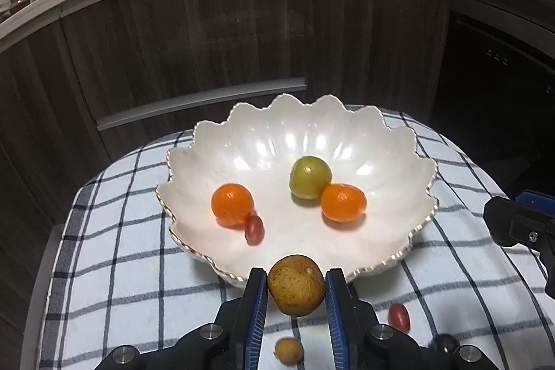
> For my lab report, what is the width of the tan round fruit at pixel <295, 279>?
roughly 2.2 cm
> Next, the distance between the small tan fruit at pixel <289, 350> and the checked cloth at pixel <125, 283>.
roughly 18.2 cm
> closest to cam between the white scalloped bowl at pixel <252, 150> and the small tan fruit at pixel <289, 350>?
the small tan fruit
